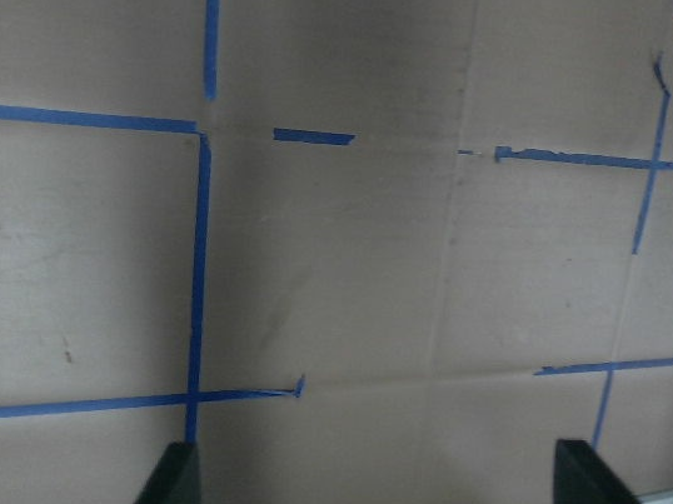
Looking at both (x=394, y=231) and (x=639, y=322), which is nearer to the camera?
(x=394, y=231)

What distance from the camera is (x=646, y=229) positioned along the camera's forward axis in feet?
2.155

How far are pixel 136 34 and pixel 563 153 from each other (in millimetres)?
422

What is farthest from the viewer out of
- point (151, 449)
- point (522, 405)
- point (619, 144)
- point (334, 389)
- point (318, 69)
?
point (522, 405)

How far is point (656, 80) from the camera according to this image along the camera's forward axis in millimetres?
611

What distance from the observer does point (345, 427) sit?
58.5cm

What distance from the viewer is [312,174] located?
50.9 centimetres

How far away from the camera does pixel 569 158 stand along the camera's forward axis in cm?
59.7

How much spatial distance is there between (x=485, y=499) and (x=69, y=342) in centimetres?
48.7

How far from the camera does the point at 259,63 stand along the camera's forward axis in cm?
47.0

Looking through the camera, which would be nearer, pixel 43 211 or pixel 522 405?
pixel 43 211

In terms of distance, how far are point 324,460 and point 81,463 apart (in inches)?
8.86

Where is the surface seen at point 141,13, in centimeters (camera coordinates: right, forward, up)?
(-14.7, 43.3, 18.1)

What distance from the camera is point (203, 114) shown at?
466 millimetres

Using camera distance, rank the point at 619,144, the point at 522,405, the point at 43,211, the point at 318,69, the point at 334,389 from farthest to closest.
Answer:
the point at 522,405, the point at 619,144, the point at 334,389, the point at 318,69, the point at 43,211

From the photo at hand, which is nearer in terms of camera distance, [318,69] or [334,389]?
[318,69]

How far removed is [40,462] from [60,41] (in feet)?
1.123

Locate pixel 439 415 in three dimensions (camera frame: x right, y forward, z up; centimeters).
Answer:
(11.0, 62.1, -17.5)

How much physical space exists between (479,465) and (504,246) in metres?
0.254

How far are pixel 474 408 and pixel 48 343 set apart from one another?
42.9 centimetres

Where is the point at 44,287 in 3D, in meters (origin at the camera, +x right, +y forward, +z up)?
(-0.231, 0.458, -0.028)

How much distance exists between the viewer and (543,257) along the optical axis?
2.023 feet

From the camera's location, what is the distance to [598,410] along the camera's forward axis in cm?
70.1
